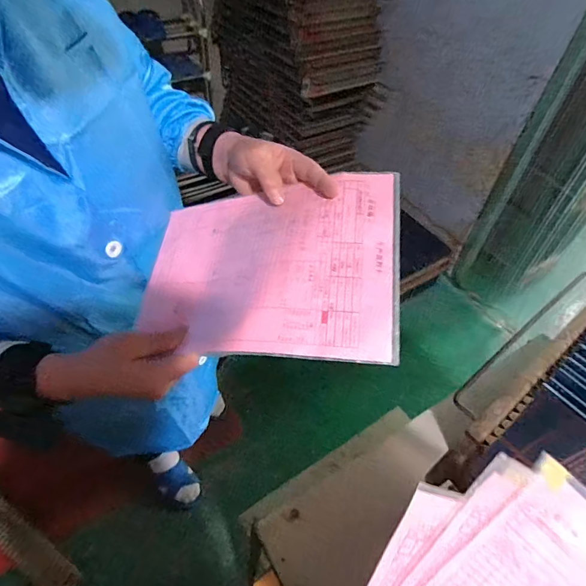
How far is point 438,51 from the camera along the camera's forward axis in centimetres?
152.5

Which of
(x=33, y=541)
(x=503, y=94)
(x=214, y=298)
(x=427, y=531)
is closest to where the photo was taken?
(x=427, y=531)

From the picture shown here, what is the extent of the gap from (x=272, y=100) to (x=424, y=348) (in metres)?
1.290

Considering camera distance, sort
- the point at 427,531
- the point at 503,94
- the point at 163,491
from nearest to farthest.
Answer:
the point at 427,531, the point at 163,491, the point at 503,94

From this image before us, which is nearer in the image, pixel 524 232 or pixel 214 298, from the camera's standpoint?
pixel 214 298

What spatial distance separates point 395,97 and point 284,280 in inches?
65.04

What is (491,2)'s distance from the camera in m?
1.314

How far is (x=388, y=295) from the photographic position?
39.1 centimetres

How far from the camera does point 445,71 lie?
5.041 feet

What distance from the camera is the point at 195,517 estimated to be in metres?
1.167

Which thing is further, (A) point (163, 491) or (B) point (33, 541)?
(A) point (163, 491)

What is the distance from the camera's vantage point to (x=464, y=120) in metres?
1.546

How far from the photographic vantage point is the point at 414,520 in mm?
295

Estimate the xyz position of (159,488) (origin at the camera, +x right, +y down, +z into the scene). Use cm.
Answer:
(-40.5, 59.2, 122.9)

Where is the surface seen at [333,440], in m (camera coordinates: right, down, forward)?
(0.136, 0.496, 1.369)

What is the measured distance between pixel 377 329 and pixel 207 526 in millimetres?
1057

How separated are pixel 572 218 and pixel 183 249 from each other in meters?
1.341

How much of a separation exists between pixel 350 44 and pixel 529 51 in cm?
66.0

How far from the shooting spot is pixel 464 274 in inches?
68.93

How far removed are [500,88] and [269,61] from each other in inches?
35.15

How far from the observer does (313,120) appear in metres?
1.757

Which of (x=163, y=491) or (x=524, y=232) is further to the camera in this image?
(x=524, y=232)

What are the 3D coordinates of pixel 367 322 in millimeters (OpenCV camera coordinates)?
(70, 28, 383)
